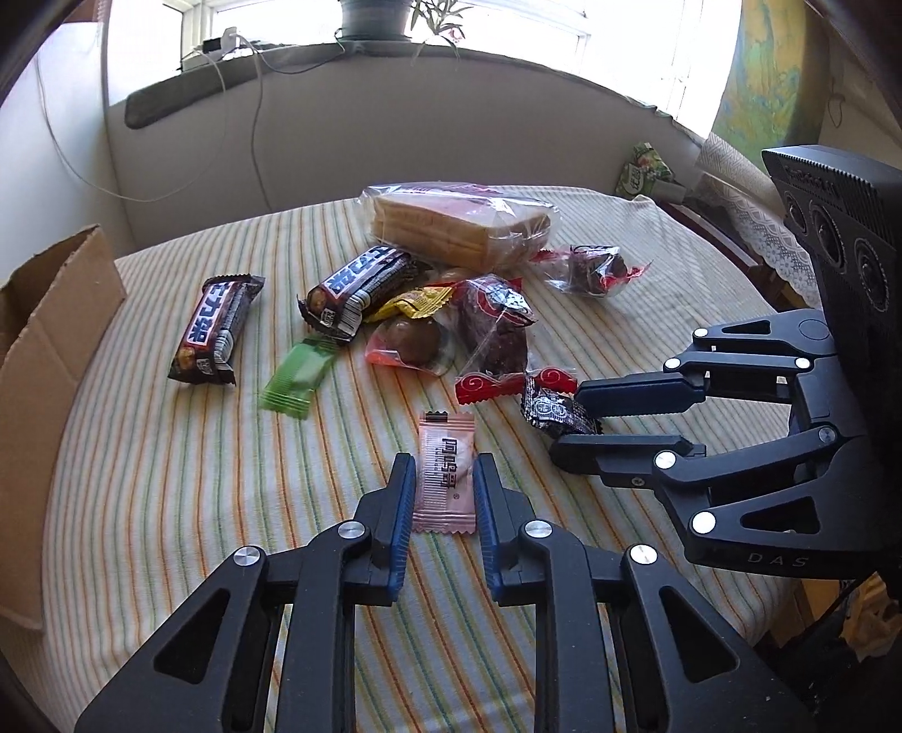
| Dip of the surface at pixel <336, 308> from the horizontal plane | 36° |
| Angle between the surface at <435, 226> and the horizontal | 81° |
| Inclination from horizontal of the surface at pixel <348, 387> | 0° |
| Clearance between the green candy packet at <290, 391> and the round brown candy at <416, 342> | 2.4cm |
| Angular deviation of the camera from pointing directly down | 43° |
